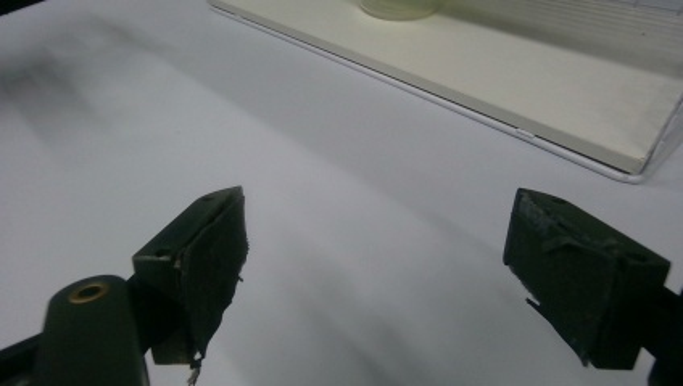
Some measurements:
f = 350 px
estimated depth of the cream base board near (516, 81): 216mm
the spot at pixel (466, 82) depth from viewpoint: 221mm
depth of the spot at pixel (136, 60): 315mm
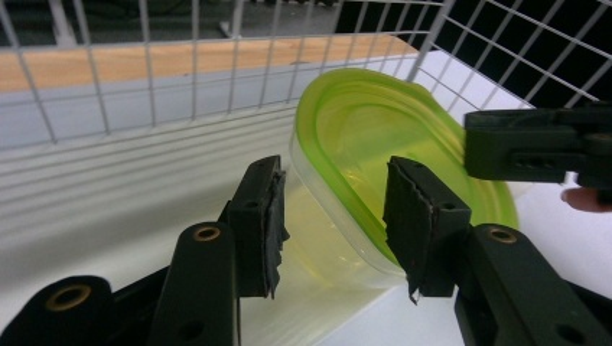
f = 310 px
estimated depth of the spot at pixel (521, 225): 245mm
the spot at pixel (218, 107) depth from viewpoint: 229mm
depth of the spot at pixel (103, 218): 147mm
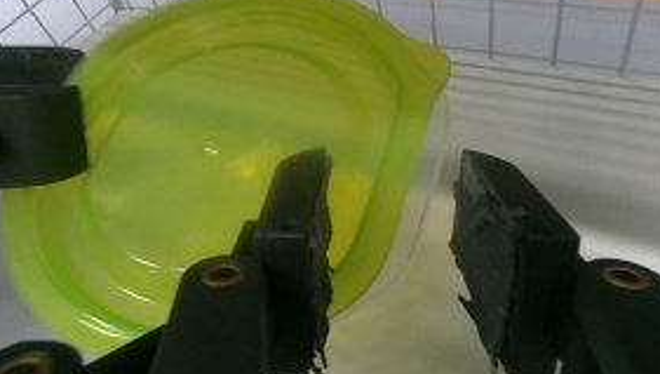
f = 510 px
estimated depth of the container near (207, 182): 135mm
the spot at pixel (128, 118) depth from viewpoint: 145mm
depth of the spot at pixel (480, 262): 92mm
